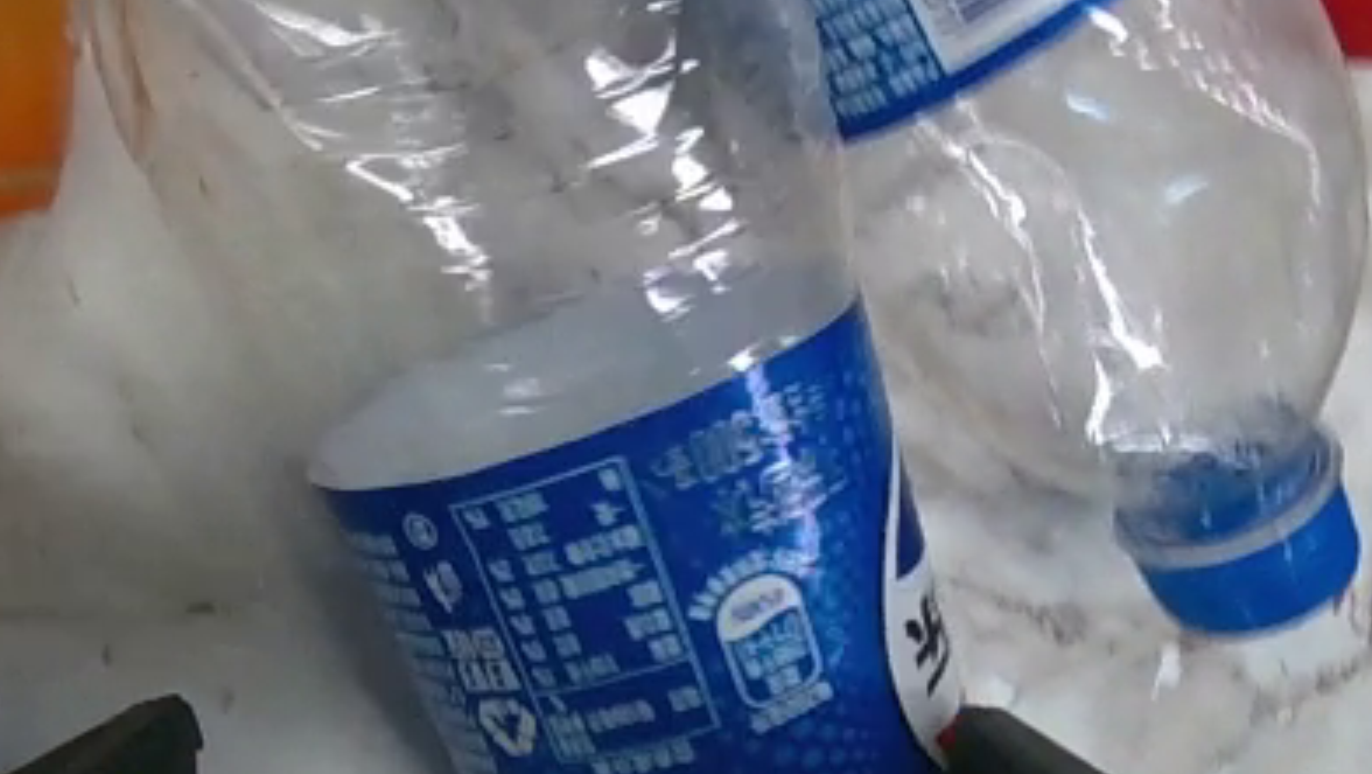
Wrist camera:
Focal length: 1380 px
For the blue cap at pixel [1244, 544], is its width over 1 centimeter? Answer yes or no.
Yes.
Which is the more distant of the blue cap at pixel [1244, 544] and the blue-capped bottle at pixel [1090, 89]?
The blue cap.
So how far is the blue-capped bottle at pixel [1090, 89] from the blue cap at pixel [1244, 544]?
73 millimeters.
